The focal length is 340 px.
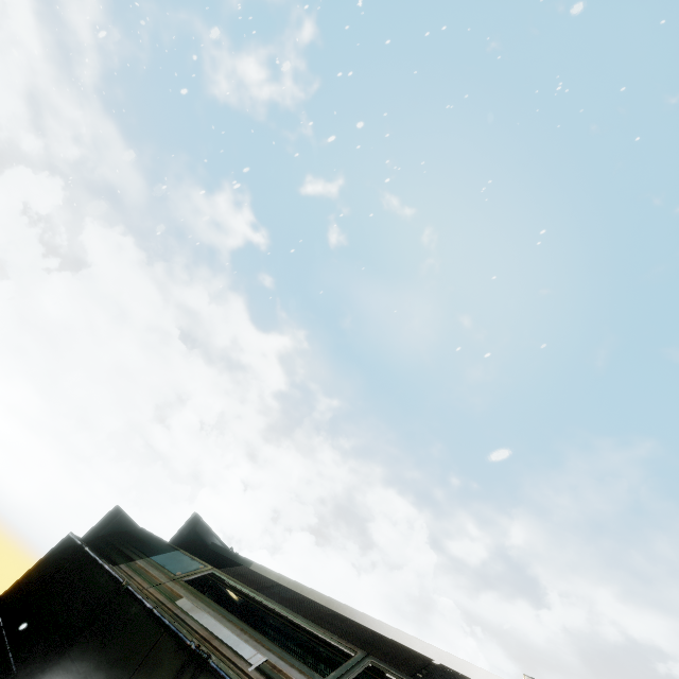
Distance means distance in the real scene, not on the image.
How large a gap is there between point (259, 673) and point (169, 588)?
8.79 feet

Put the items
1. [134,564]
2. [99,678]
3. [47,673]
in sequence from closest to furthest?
1. [99,678]
2. [47,673]
3. [134,564]

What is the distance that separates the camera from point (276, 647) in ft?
13.7

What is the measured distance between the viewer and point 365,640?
5496mm

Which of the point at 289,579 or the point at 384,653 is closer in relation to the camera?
the point at 384,653

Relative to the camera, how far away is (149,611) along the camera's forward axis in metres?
4.66

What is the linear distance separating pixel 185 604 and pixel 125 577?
1.51m

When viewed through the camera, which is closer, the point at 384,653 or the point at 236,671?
the point at 236,671

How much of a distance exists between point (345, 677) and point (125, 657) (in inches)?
109

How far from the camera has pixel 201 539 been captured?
31.9 ft

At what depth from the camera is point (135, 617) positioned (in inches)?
184

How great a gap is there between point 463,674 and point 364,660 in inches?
87.3

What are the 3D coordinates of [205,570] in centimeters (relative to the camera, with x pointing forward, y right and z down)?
(628, -248, 427)

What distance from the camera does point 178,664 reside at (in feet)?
12.5

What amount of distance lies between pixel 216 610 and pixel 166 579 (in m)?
1.53

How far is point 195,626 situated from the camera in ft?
14.9

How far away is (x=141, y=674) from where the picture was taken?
3.92 meters

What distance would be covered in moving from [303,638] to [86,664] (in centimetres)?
568

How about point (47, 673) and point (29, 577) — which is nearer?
point (47, 673)

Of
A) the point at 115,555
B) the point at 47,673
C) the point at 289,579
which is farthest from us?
the point at 289,579

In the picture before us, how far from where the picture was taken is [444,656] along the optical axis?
5.32 meters

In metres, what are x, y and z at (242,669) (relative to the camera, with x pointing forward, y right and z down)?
(3.78, -1.08, 3.68)

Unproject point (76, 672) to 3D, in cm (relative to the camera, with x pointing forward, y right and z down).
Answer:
(435, -337, 426)
